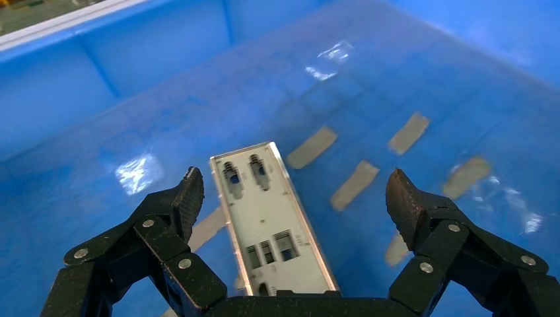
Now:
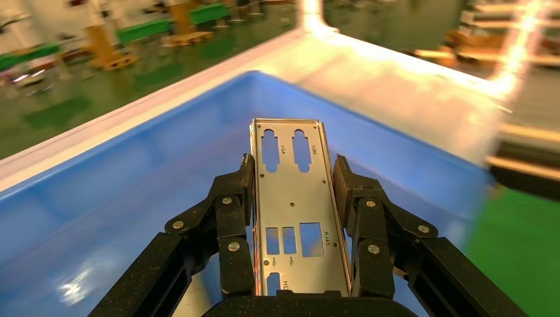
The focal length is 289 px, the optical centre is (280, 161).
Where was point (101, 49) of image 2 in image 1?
out of view
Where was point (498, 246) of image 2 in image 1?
out of view
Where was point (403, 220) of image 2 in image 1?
on the gripper
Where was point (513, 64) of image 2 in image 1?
out of view
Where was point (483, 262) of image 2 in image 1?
out of view
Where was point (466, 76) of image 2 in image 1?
out of view
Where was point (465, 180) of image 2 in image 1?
out of view
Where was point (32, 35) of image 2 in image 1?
out of view
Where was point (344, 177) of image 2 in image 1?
on the gripper
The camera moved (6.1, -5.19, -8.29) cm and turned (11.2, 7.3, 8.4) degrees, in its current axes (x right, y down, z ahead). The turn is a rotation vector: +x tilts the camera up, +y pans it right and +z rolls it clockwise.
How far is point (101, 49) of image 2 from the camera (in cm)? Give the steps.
In image 1: out of view, so can't triangulate
Estimated depth ~ 315.0 cm
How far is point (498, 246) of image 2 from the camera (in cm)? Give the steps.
In image 1: out of view, so can't triangulate
Estimated depth ~ 60.2 cm
